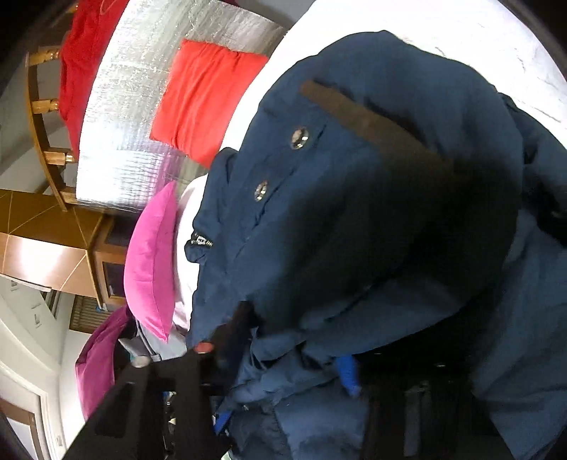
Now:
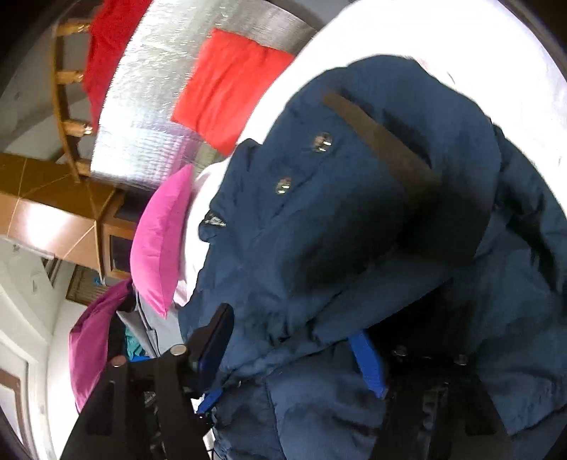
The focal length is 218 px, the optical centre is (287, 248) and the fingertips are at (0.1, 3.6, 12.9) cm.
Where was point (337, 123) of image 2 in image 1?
[315, 114]
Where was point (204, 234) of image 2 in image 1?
[191, 255]
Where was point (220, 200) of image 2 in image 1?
[201, 219]
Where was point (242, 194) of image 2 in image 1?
[224, 207]
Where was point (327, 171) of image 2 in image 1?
[307, 168]
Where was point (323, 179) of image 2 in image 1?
[302, 178]
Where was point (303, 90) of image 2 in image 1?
[276, 86]
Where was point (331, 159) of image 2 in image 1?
[310, 155]
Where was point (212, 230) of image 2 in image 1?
[199, 250]
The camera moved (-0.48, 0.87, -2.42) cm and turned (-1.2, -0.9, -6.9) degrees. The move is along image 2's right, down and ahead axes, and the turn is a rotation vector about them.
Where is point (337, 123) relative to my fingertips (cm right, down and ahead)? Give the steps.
Match in image 1: (315, 114)
Lens distortion: too large to triangulate
Depth ≈ 11.3 cm
Right of the camera ≈ 3.0 cm
Down from the camera ≈ -7.6 cm
From the fingertips = (right, down, depth) − fingertips = (3.0, -7.6, 11.3) − (0.1, 3.6, 12.9) = (2.9, -11.2, -1.6) cm
Would closing now pinch that exact spot? no
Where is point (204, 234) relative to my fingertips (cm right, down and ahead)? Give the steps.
Match in image 1: (191, 255)
Lens distortion: small
Without the rotation = (191, 255) rotated by (1.2, 0.9, 6.9) degrees = (195, 239)
Parallax in x = 195 − 204 = -9 px, too small to triangulate
Depth ≈ 31.7 cm
Right of the camera ≈ -12.7 cm
Down from the camera ≈ -2.3 cm
From the fingertips = (right, down, depth) − fingertips = (-12.7, -2.3, 31.7) − (0.1, 3.6, 12.9) = (-12.8, -5.9, 18.8) cm
Would closing now pinch that exact spot? no
